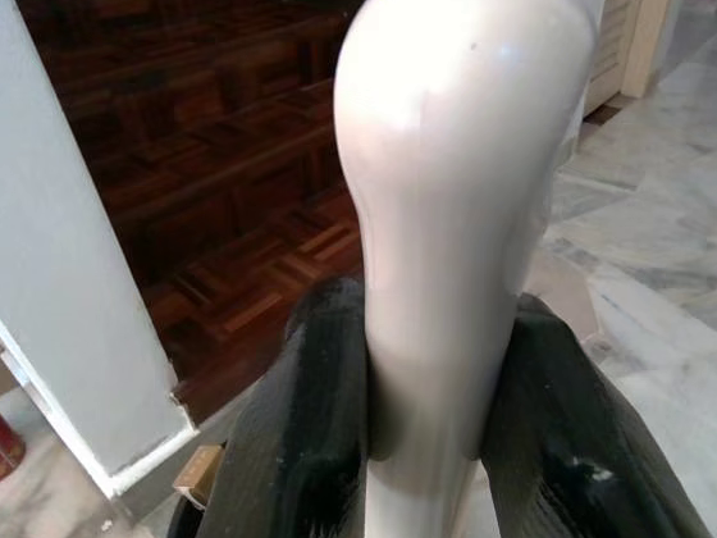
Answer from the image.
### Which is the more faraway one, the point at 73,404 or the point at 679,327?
the point at 679,327

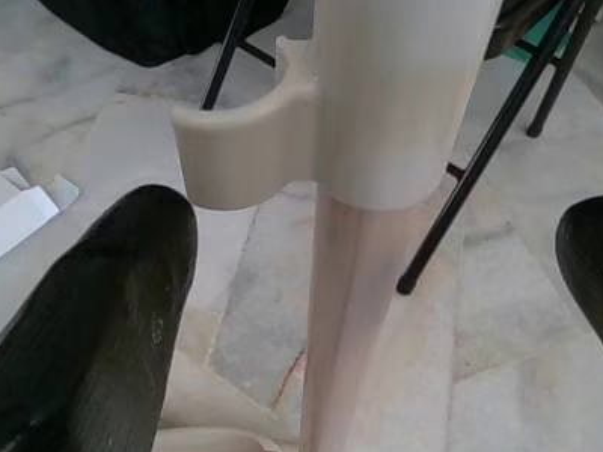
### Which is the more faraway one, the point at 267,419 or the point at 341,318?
the point at 267,419

